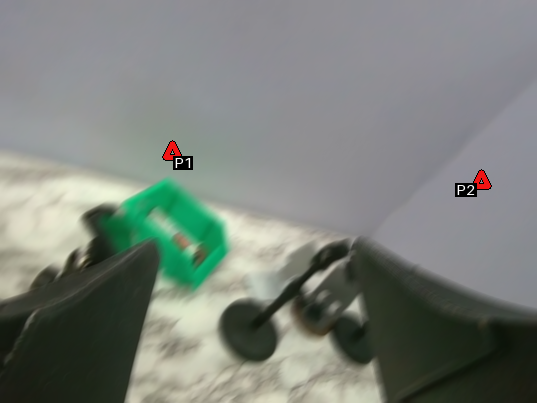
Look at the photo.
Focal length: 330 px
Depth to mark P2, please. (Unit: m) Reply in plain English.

It's 0.781 m away.

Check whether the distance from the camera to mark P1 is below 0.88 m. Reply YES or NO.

YES

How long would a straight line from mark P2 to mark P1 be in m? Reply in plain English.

Around 0.715 m.

